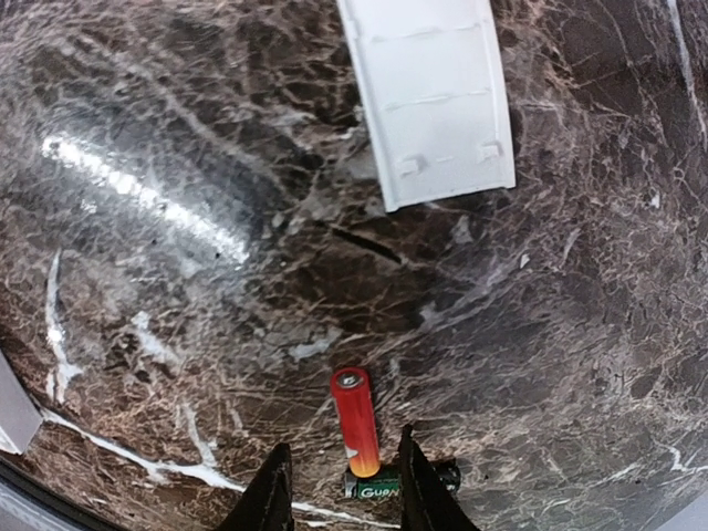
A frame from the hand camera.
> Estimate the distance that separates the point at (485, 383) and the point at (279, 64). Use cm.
10.1 cm.
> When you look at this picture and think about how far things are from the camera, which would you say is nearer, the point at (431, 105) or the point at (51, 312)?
The point at (431, 105).
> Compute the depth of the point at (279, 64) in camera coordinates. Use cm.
6.7 cm.
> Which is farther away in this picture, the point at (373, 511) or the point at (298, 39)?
The point at (373, 511).
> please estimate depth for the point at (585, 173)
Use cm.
7.7 cm.
